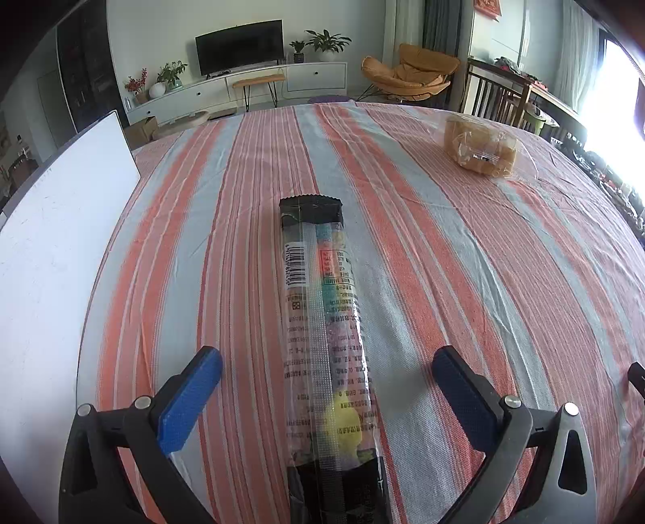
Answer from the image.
the point at (177, 100) camera distance ... 1.72 meters
distance to the point at (399, 85) minus distance to the point at (196, 223) ... 1.09 meters
farther from lens, the point at (414, 363) or the point at (356, 213) ... the point at (356, 213)
